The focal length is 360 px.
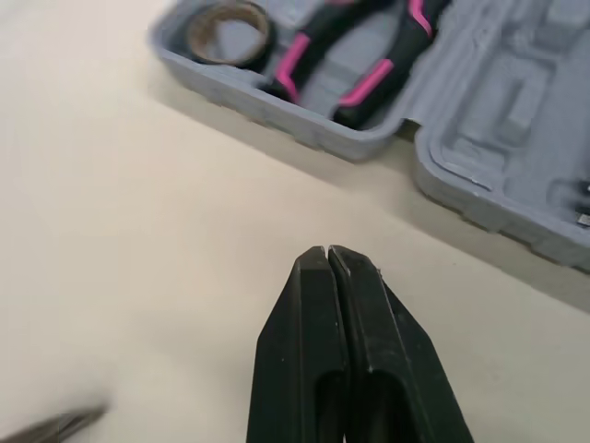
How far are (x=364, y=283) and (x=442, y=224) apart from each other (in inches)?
3.05

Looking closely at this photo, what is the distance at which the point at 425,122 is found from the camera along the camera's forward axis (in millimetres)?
134

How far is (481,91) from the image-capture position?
5.85 inches

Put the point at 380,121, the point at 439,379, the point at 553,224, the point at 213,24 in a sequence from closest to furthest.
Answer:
the point at 439,379
the point at 553,224
the point at 380,121
the point at 213,24

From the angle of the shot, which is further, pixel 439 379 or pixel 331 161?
pixel 331 161

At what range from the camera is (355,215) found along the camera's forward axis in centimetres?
14.0

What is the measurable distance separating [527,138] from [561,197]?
2.7 cm

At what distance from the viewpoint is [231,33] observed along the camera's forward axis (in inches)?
6.48

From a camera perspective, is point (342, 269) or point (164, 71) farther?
point (164, 71)

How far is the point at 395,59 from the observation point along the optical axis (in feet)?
0.466

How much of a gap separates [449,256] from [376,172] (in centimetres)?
4.3

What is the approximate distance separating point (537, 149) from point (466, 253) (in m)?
0.052

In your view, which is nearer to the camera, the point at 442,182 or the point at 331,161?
the point at 442,182

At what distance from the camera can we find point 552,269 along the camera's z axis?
0.128 meters

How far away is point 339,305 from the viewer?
0.232 feet

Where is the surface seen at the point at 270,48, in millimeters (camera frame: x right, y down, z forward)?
(-13, -78, 161)

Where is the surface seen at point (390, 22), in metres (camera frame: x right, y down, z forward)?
(0.043, -0.094, 0.170)

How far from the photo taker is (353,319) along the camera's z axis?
65mm

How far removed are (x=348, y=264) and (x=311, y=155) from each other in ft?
0.267

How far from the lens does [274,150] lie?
6.00 inches

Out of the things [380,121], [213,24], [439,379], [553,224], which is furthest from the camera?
[213,24]

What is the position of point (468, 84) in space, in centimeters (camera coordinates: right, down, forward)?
(6.5, -5.3, 13.9)

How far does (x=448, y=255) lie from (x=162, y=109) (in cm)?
13.5
